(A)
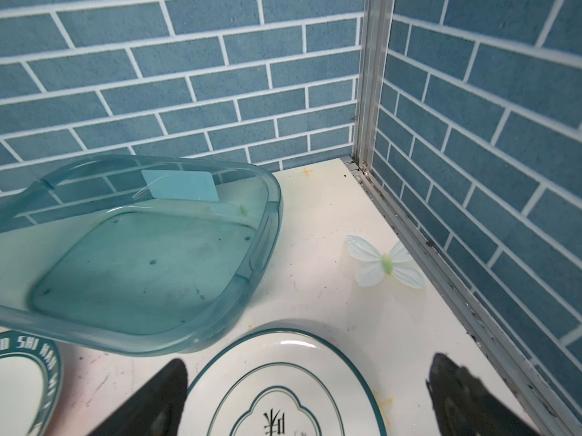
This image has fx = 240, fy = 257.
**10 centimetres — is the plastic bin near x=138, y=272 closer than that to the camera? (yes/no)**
no

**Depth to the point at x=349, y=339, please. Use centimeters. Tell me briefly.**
Roughly 26.3 centimetres from the viewpoint.

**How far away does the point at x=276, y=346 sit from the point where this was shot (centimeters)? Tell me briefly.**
The point at x=276, y=346 sits about 25.8 centimetres away.

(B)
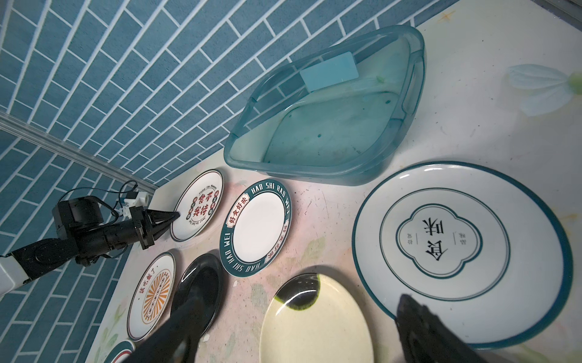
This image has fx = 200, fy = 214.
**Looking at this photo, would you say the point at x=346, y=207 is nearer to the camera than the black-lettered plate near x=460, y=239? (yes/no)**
no

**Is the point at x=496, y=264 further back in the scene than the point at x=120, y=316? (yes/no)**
no

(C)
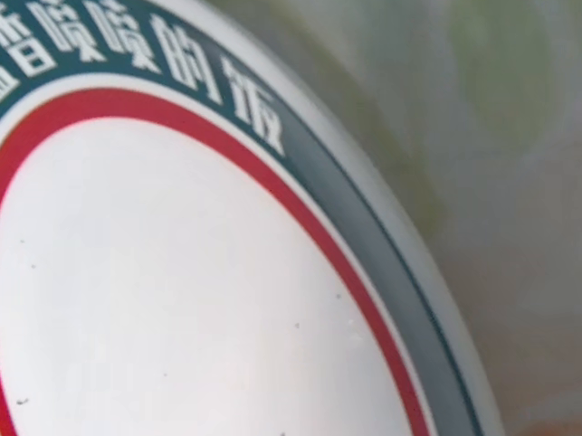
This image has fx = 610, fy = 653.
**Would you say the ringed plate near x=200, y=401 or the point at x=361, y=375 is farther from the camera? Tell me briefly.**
The farther one is the ringed plate near x=200, y=401.

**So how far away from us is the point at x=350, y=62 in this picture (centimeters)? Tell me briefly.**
That's 10.8 centimetres.

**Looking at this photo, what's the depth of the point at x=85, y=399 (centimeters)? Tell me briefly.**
Depth: 18.1 centimetres.

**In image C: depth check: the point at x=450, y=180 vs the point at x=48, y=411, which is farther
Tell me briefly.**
The farther one is the point at x=48, y=411.

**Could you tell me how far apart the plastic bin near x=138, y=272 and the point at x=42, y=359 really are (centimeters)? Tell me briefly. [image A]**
11.8 centimetres

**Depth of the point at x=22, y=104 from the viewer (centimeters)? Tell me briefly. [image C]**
It's roughly 15.9 centimetres from the lens.

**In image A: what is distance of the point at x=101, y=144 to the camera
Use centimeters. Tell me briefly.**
Looks like 42.8 centimetres.

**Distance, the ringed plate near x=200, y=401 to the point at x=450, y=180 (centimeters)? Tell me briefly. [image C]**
It's about 8.3 centimetres.

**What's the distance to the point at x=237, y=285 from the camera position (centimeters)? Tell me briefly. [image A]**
Close to 22.2 centimetres.

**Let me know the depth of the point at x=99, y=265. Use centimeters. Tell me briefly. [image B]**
That's 68.9 centimetres.

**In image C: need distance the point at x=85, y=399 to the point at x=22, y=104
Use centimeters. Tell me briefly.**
Approximately 7.0 centimetres.

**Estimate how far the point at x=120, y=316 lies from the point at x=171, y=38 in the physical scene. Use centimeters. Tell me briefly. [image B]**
It comes to 68.9 centimetres.

